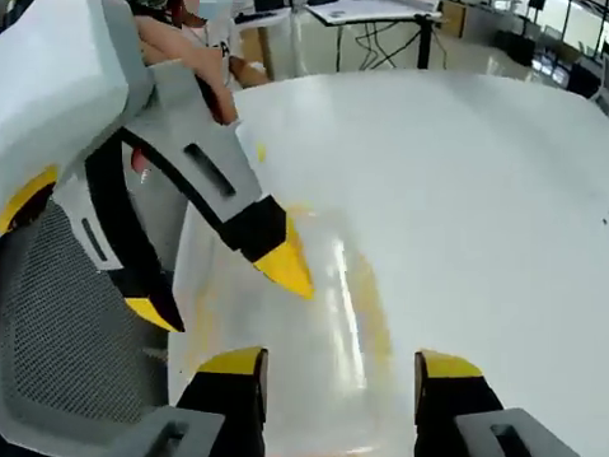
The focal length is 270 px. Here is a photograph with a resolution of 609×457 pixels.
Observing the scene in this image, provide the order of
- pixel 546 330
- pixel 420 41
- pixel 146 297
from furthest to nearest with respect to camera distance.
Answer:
1. pixel 420 41
2. pixel 546 330
3. pixel 146 297

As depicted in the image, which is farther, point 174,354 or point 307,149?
point 307,149

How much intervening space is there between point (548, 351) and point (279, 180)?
1.181ft

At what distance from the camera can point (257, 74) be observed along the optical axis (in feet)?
2.795

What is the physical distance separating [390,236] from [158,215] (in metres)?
0.290

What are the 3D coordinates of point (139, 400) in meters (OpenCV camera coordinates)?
(-0.167, 0.163, 0.186)

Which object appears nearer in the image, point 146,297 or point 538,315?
point 146,297

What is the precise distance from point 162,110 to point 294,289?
102 mm

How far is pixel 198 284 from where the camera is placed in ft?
0.857

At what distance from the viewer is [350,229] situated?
27.3cm

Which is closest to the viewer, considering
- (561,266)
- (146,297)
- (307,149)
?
(146,297)

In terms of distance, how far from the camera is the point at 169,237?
0.331 m

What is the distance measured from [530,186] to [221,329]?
16.41 inches

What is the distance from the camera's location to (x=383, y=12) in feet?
1.399

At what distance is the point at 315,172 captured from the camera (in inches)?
13.11

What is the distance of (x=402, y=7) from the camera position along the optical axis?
0.452 metres

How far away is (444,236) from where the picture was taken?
250 millimetres

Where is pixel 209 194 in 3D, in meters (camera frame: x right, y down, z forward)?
(-0.037, -0.013, 0.099)

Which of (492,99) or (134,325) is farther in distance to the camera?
(492,99)

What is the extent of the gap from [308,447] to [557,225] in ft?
1.211

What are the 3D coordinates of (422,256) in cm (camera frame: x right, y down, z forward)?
(11.3, 2.7, 24.1)

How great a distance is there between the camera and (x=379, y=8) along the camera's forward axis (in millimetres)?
458

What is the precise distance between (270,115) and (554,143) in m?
0.545
